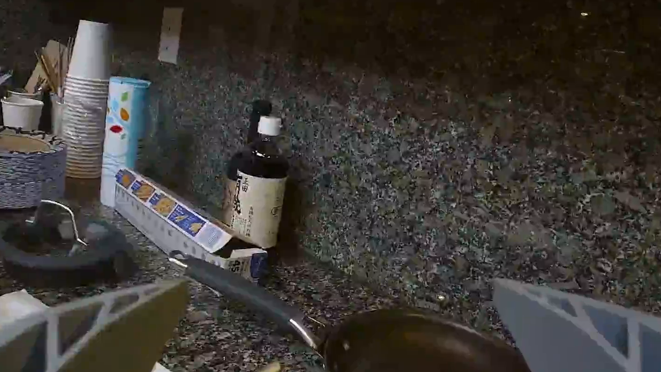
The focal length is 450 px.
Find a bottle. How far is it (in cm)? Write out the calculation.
Position in the image: (253, 207)
Edge pixels: (228, 176), (285, 183)
Apparent size = √((285 - 228)² + (183 - 176)²) = 57 px
True size ≈ 8.0 cm
Depth = focal length · true size / apparent size = 450 · 8.0 / 57 = 63.2 cm
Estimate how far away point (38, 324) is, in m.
0.073
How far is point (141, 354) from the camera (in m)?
0.087
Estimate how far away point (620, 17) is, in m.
0.426
